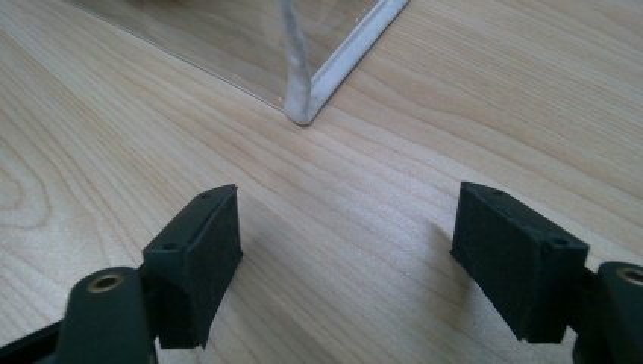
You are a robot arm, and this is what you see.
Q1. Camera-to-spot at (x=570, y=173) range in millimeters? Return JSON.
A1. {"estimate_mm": 121}

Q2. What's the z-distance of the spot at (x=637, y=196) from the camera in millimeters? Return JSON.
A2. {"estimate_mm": 116}

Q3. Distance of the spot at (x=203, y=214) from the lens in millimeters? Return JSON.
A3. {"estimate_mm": 74}

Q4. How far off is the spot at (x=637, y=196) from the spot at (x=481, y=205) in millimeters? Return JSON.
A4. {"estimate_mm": 82}

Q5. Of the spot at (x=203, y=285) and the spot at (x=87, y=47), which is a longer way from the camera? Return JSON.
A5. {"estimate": "spot at (x=87, y=47)"}

